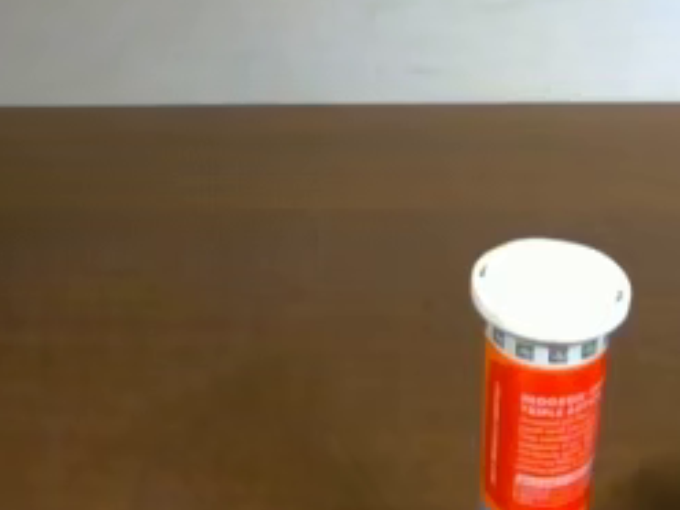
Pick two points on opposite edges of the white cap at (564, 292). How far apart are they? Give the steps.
Physical span ≈ 3.2 cm
Endpoints: (472, 292), (629, 292)
Apparent span = 629 - 472 = 157 px
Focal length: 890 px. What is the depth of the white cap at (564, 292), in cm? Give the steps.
Distance = focal length · physical span / apparent span = 890 · 3.2 / 157 = 18.1 cm
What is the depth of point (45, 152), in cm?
60.1
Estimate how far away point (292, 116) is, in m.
0.628
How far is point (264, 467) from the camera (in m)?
0.339
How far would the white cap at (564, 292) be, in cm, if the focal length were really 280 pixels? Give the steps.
Distance = focal length · physical span / apparent span = 280 · 3.2 / 157 = 5.7 cm
